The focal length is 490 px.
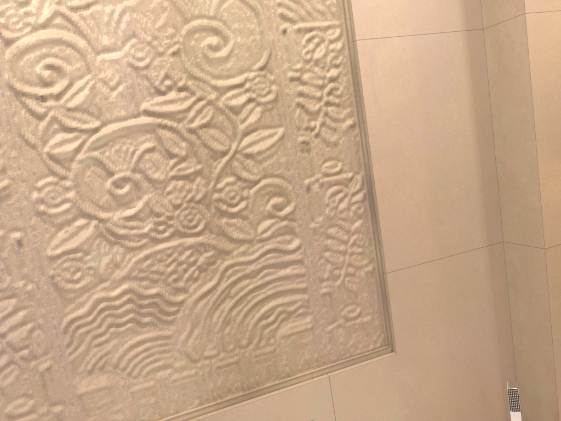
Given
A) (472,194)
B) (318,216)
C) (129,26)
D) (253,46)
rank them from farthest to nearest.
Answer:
(472,194)
(318,216)
(253,46)
(129,26)

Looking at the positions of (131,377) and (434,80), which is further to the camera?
(434,80)

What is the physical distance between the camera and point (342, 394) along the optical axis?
1.35 metres

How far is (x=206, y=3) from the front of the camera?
117 cm

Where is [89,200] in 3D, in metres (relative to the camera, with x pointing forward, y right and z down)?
(1.12, -0.44, -0.02)

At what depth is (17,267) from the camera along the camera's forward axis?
1.07 m

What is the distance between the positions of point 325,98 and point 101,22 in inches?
22.6

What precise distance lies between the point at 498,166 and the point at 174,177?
96 centimetres

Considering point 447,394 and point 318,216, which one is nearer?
point 318,216

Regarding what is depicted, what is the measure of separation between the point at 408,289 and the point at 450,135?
1.51 ft

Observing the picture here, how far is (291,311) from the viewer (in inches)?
51.3

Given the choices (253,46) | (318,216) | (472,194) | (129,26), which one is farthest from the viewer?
(472,194)

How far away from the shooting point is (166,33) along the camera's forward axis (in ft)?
3.76

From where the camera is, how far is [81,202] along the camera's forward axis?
1.11 m

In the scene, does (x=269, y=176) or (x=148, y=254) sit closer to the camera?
(x=148, y=254)

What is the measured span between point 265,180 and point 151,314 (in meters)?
0.44

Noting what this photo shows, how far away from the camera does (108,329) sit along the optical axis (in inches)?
45.4

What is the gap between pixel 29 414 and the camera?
1105 millimetres

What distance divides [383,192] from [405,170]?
0.31 ft

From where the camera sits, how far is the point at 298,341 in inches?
52.0

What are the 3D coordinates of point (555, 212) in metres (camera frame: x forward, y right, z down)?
(1.37, 0.77, 0.01)

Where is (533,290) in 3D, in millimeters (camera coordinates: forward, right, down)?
(1432, 745, 236)

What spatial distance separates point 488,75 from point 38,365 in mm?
1423
